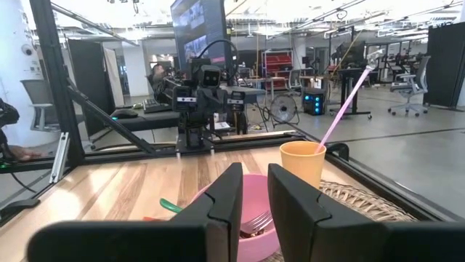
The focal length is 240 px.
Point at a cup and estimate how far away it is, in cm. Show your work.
Pixel: (302, 162)
Edges: (282, 159), (323, 166)
Size in the image = sqrt((323 - 282)**2 + (166 - 159)**2) = 42 px
True size ~ 7.1 cm
Distance = focal length * true size / size in the image = 240 * 7.1 / 42 = 40.6 cm
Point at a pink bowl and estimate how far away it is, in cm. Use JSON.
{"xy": [259, 247], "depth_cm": 28.3}
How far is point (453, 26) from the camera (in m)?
4.395
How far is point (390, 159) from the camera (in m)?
2.711
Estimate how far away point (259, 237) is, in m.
0.274
